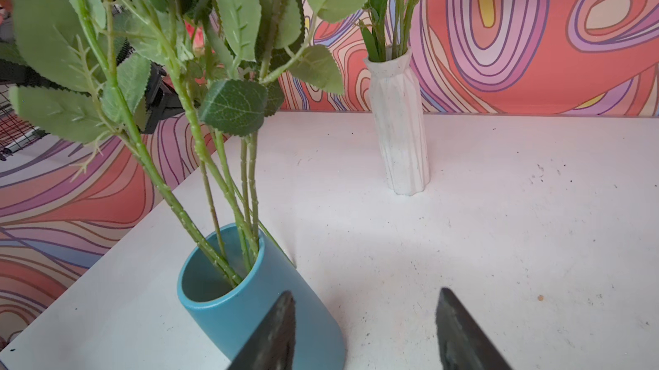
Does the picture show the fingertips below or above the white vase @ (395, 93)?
below
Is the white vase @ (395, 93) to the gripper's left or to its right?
right
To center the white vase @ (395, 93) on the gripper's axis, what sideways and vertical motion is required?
4.3 cm to the right, then 3.0 cm down
